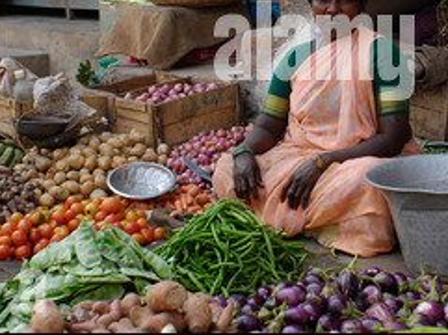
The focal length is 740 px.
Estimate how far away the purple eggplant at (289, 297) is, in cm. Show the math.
Edge pixels: (274, 296), (304, 296)
True size ≈ 10.7 cm
Size in the image = 304 − 274 = 30 px
Depth = focal length × true size ÷ size in the image = 740 × 10.7 ÷ 30 = 263.9 cm
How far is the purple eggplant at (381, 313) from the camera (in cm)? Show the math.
Edge pixels: (367, 308), (393, 318)
True size ≈ 9.7 cm
Size in the image = √((393 − 367)² + (318 − 308)²) = 28 px
Depth = focal length × true size ÷ size in the image = 740 × 9.7 ÷ 28 = 256.4 cm
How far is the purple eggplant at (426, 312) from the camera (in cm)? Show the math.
Edge pixels: (412, 313), (444, 313)
True size ≈ 10.3 cm
Size in the image = 444 − 412 = 32 px
Depth = focal length × true size ÷ size in the image = 740 × 10.3 ÷ 32 = 238.2 cm
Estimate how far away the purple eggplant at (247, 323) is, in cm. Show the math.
Edge pixels: (233, 323), (261, 323)
True size ≈ 9.7 cm
Size in the image = 261 − 233 = 28 px
Depth = focal length × true size ÷ size in the image = 740 × 9.7 ÷ 28 = 256.4 cm
